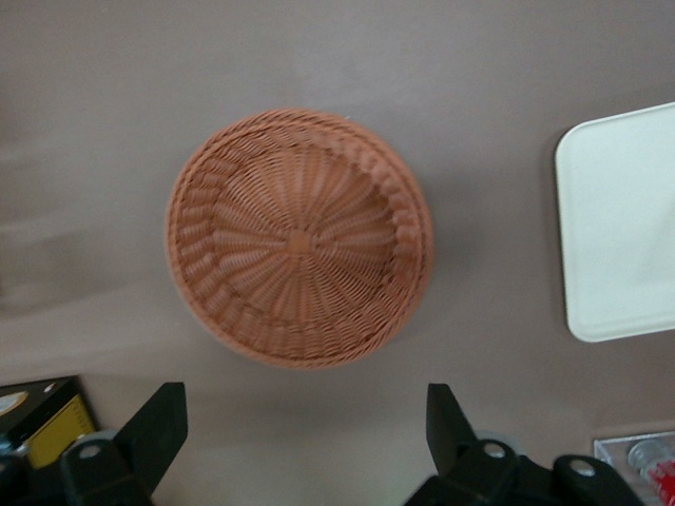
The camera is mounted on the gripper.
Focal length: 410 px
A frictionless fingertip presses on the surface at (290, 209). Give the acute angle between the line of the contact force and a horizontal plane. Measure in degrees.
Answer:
88 degrees.
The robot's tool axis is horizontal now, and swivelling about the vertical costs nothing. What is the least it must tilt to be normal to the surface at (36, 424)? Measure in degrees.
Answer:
1 degree.
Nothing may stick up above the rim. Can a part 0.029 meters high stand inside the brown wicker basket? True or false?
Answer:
True.
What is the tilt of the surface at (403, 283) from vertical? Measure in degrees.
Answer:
27 degrees.
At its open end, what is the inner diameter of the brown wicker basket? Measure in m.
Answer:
0.273 meters.
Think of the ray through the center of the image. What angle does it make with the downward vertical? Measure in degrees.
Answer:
17 degrees.
